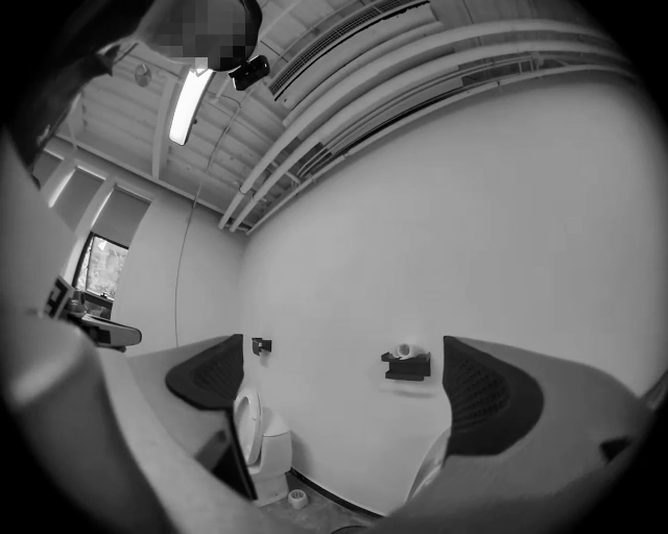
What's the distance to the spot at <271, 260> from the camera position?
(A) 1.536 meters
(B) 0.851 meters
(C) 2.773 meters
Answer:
A
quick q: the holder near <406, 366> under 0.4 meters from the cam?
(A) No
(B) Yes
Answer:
A
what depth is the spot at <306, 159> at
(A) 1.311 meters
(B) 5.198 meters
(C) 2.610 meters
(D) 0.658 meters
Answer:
A
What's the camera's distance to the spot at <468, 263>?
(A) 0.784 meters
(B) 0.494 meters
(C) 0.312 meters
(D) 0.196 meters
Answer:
B
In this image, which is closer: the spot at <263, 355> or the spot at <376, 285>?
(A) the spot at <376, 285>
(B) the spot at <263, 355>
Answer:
A
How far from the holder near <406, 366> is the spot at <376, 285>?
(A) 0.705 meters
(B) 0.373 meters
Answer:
B
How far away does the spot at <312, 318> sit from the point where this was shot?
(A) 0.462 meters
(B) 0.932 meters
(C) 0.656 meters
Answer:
B
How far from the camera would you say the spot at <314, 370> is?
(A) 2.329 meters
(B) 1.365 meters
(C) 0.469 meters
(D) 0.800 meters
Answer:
D
